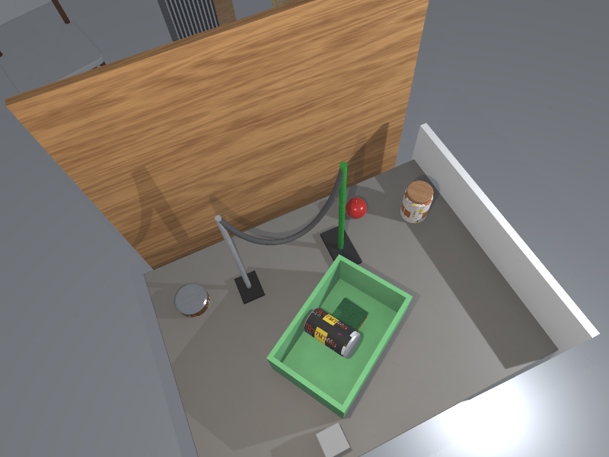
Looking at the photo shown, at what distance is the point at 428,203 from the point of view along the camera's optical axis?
44.95 inches

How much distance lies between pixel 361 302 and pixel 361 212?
249 mm

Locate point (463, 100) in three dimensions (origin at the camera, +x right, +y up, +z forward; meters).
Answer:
(0.928, 0.746, 2.510)

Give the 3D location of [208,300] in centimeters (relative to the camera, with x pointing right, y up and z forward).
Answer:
(-25.1, -18.9, 113.3)

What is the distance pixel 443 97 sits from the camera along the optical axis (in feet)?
8.29

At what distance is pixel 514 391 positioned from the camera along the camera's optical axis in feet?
5.69

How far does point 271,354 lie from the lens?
3.115 ft

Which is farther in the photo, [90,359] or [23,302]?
[23,302]

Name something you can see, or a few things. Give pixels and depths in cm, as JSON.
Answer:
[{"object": "jar", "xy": [416, 202], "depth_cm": 113.0}, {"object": "can", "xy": [331, 332], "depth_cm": 97.8}, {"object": "cube", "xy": [333, 440], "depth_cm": 91.8}]

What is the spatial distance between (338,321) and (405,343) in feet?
0.63

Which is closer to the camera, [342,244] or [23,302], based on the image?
[342,244]

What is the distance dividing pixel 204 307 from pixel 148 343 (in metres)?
0.97

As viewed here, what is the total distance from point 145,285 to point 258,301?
111.9cm

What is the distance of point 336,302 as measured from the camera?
1.12m

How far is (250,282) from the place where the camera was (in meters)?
1.12

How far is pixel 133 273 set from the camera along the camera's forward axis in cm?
208.7

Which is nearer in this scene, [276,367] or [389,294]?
[276,367]

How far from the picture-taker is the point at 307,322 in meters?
1.01
